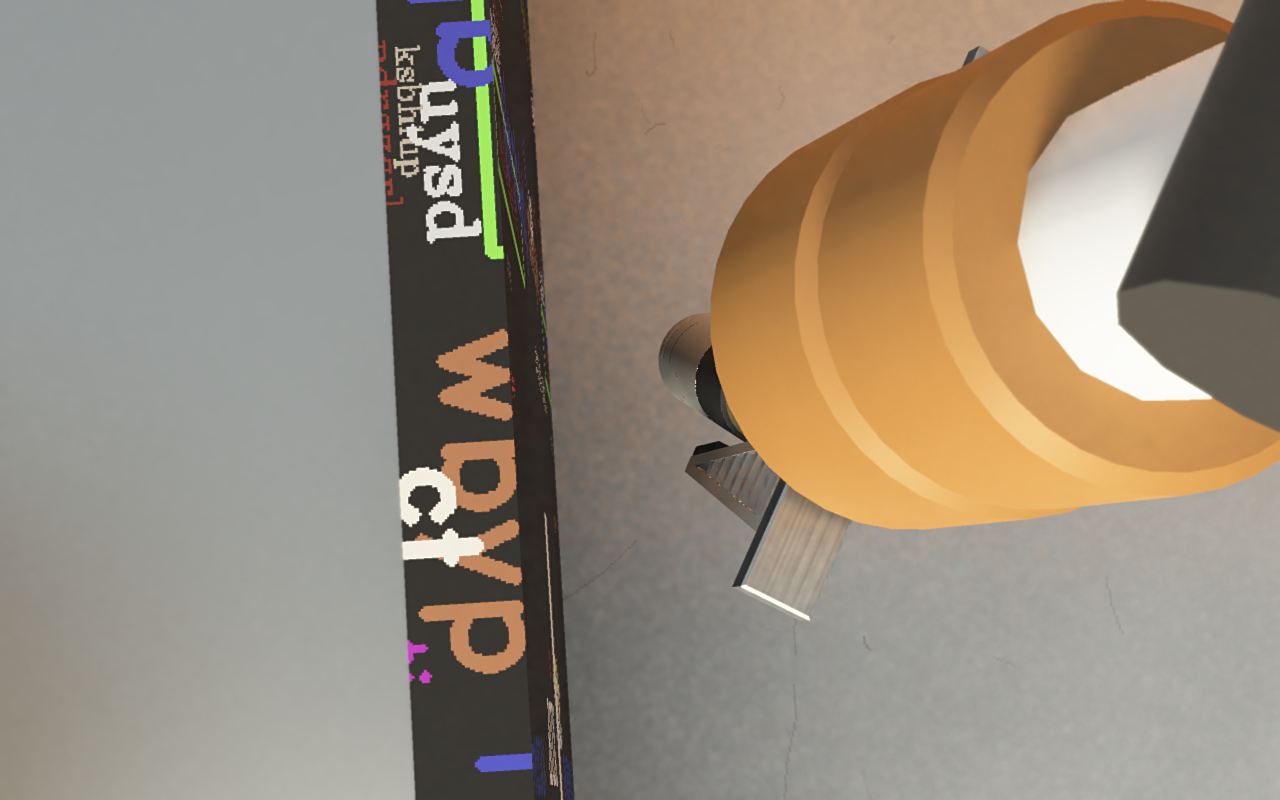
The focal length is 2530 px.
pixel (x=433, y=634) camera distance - 0.430m
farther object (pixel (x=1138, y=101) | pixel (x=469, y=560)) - Pixel (x=469, y=560)
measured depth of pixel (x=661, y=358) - 0.557m
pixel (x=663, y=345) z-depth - 0.558m
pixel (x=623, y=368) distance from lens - 0.705m
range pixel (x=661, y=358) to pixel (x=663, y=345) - 0.003m
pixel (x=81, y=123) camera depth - 1.630m
